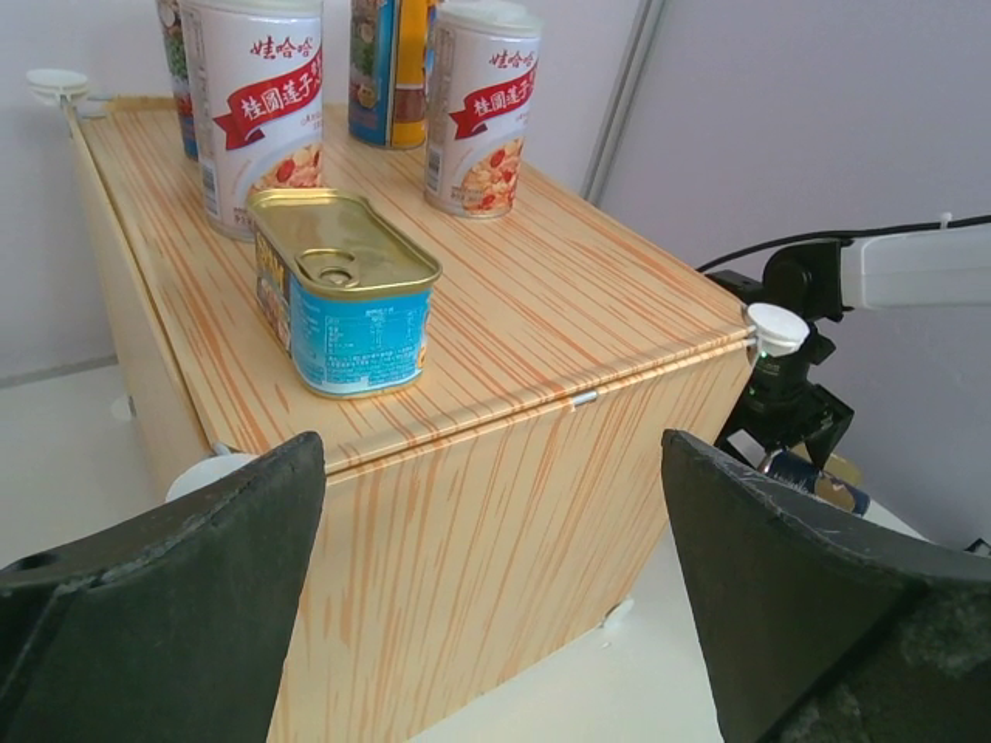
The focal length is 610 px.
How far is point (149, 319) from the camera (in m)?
0.253
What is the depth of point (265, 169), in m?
0.311
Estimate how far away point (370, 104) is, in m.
0.463
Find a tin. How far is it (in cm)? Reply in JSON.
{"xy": [346, 285], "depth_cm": 21.0}
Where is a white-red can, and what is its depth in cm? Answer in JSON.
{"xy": [253, 50], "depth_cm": 27.7}
